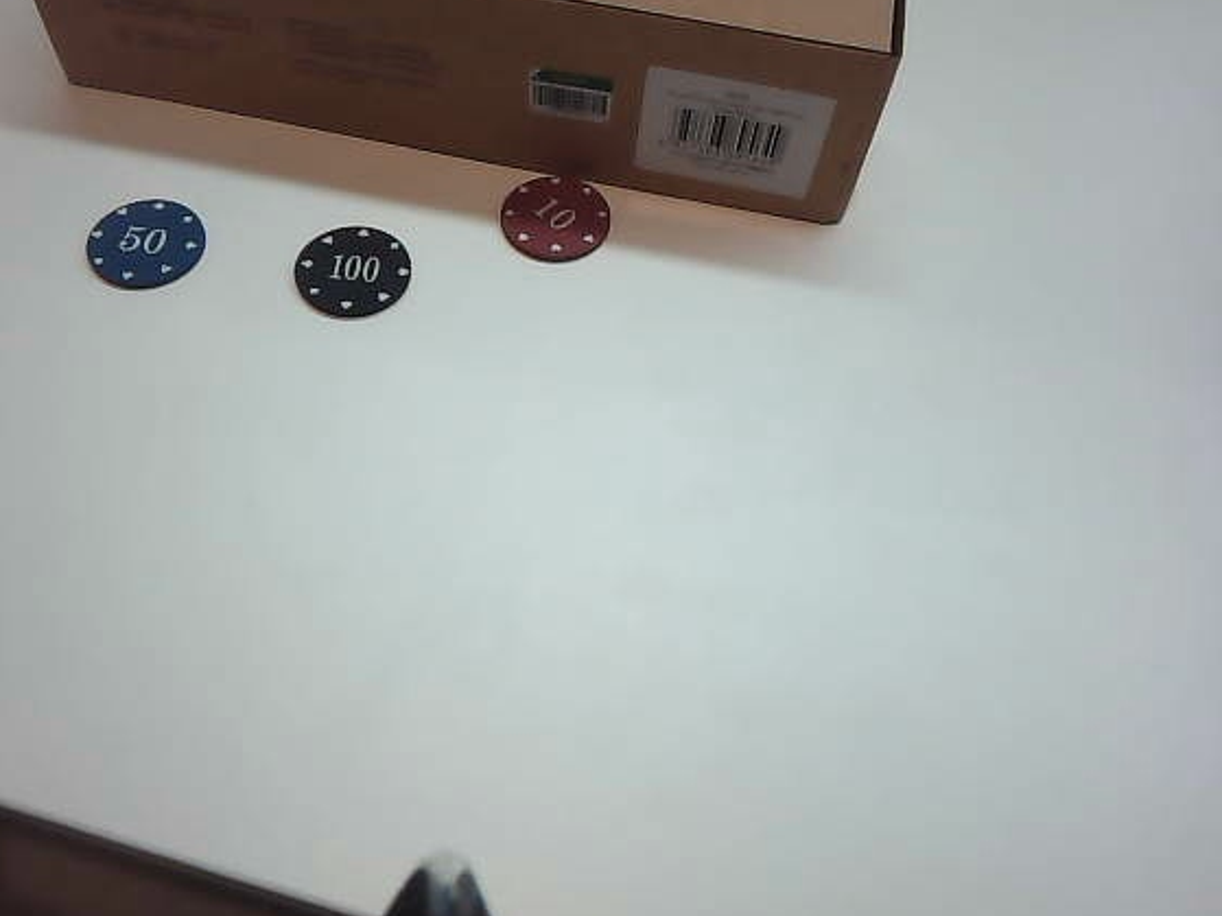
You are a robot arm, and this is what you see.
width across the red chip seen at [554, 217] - 37 mm
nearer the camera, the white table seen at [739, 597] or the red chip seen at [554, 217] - the white table
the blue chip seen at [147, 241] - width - 39 mm
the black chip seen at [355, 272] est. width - 38 mm
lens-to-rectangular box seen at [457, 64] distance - 329 mm
